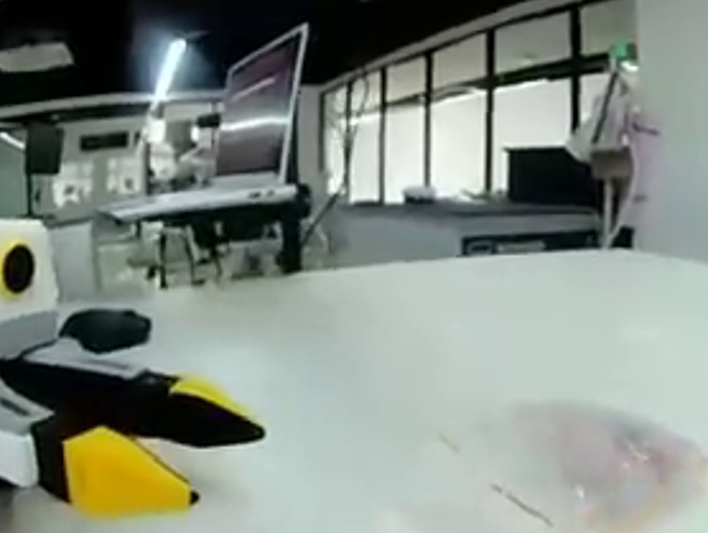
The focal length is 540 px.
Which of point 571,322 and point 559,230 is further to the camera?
point 559,230

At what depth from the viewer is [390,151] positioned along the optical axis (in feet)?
18.934

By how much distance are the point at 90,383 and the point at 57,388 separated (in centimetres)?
2.0

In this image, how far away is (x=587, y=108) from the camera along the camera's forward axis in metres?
4.177

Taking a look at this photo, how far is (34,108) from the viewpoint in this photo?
483.8 cm

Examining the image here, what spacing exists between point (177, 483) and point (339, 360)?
0.275 meters

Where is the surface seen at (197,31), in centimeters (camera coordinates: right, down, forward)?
(-29.3, -42.1, 88.0)

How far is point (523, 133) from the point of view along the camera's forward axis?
472.1cm

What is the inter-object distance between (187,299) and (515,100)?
183.84 inches

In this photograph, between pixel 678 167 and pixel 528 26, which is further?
pixel 528 26

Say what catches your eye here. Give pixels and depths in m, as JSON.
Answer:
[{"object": "resealable bag", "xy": [581, 462], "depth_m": 0.250}]

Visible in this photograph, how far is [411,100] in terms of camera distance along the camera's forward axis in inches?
217.48

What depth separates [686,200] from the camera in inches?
105.68

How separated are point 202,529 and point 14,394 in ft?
0.357

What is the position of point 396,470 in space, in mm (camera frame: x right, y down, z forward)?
(20, 105, 264)

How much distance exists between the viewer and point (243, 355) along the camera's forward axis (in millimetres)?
470

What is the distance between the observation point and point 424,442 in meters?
0.292

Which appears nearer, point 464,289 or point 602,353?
point 602,353
